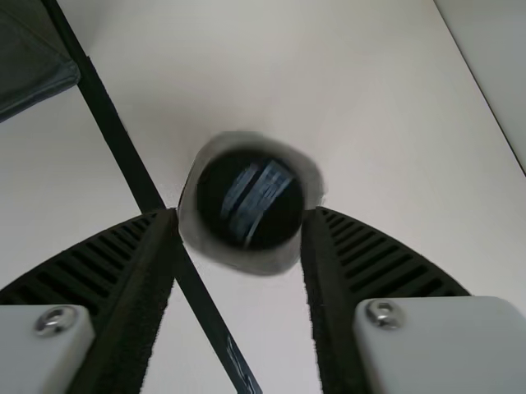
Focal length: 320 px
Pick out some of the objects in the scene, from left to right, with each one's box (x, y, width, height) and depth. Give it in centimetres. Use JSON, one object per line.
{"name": "dark gray fabric", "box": [0, 0, 80, 121], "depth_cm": 23.7}
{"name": "black tape strip", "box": [42, 0, 220, 394], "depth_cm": 27.1}

